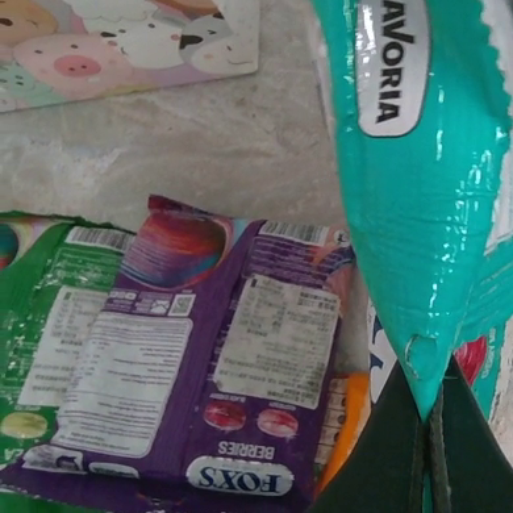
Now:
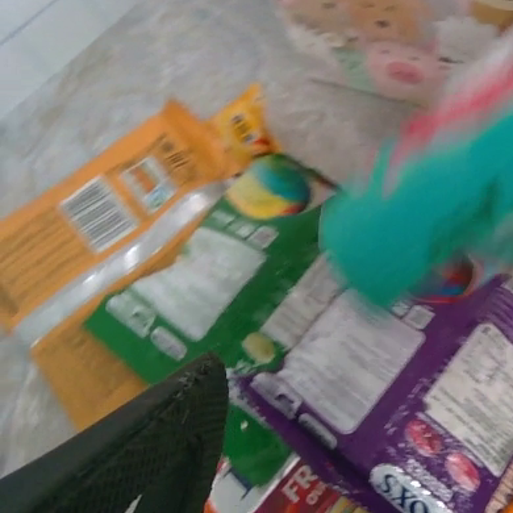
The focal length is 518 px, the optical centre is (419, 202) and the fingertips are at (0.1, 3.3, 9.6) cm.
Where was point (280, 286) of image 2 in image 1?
[22, 349]
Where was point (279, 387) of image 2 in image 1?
[52, 453]
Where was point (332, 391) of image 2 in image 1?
[114, 424]
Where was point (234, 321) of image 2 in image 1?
out of view
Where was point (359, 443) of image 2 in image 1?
[162, 457]
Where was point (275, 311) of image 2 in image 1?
[27, 377]
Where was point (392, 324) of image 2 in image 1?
[156, 326]
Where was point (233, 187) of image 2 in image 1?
out of view
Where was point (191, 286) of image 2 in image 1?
out of view
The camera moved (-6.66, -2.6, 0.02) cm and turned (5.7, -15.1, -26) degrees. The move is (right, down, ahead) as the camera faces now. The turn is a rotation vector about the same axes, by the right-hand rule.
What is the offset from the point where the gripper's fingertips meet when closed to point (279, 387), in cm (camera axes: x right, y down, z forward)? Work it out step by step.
In image 1: (52, 453)
Lens distortion: small
Corrected for the turn = (52, 453) rotated by (-5.7, 15.1, 26) degrees = (146, 334)
Disparity in x = 146 - 279 = -133 px
Pixels from centre = 146 - 419 = -273 px
Depth = (focal length × move right - pixels from centre × move ahead) / disparity = (518 × (-6.66) - (-273) × 0.02) / (-133) = (-3449.88 - (-5.46)) / (-133) = -3444.42 / (-133) = 25.9 cm
Right of the camera = (x - centre x) × depth / focal length = (279 - 419) × 25.9 / 518 = -7.0 cm
Down from the camera = (y - centre y) × depth / focal length = (387 - 202) × 25.9 / 518 = 9.2 cm
Offset = (right, down, depth) - fingertips = (-7.0, 9.2, 25.9) - (0.1, 3.3, 9.6) = (-7.1, 5.9, 16.3) cm
Between the fingers? no
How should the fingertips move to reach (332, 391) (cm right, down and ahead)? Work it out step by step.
In image 1: (114, 424)
Lens distortion: small
Corrected for the turn = (114, 424) rotated by (-5.7, 15.1, 26) degrees = (198, 338)
Disparity in x = 198 - 332 = -134 px
Pixels from centre = 198 - 419 = -221 px
Depth = (focal length × move right - pixels from centre × move ahead) / disparity = (518 × (-6.66) - (-221) × 0.02) / (-134) = (-3449.88 - (-4.42)) / (-134) = -3445.46 / (-134) = 25.7 cm
Right of the camera = (x - centre x) × depth / focal length = (332 - 419) × 25.7 / 518 = -4.3 cm
Down from the camera = (y - centre y) × depth / focal length = (391 - 202) × 25.7 / 518 = 9.4 cm
Offset = (right, down, depth) - fingertips = (-4.3, 9.4, 25.7) - (0.1, 3.3, 9.6) = (-4.4, 6.1, 16.1) cm
Between the fingers? no
